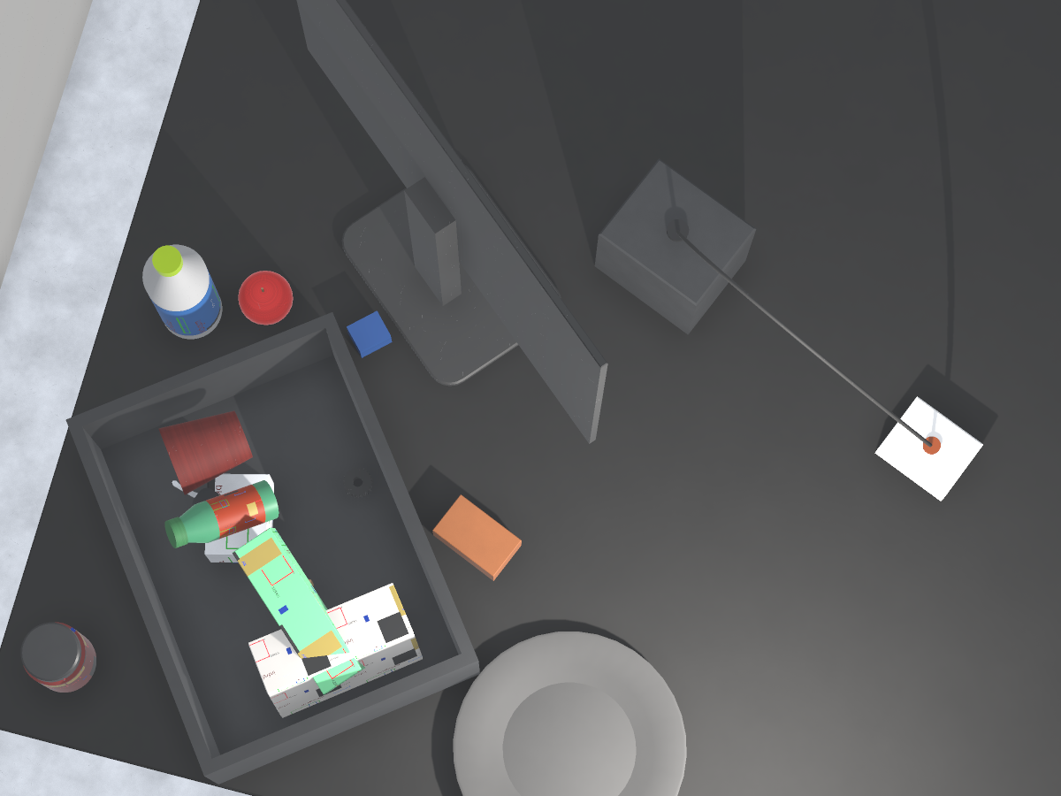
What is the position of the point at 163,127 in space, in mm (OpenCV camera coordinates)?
(-415, -305, 2672)

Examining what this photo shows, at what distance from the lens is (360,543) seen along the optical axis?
2.562 m

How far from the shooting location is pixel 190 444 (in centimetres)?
246.7

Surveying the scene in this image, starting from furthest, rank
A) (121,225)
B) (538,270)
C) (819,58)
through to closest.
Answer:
1. (121,225)
2. (819,58)
3. (538,270)

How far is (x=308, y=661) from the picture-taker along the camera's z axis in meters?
2.436

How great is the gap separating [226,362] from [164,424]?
148mm

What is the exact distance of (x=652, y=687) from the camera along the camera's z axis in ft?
8.247

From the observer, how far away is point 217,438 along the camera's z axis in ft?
8.120

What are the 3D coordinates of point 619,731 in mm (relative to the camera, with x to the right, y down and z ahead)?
(94, 355, 2517)

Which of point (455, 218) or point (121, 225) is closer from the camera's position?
point (455, 218)

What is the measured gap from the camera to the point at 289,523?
256.7 centimetres

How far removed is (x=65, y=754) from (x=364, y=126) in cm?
104.5

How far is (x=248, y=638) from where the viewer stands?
99.92 inches

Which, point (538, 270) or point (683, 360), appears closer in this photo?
point (538, 270)

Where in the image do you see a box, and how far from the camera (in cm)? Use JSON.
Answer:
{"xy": [294, 605], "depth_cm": 244.2}

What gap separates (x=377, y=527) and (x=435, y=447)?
108 mm

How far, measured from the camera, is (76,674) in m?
2.456

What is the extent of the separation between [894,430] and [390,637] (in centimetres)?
59.3
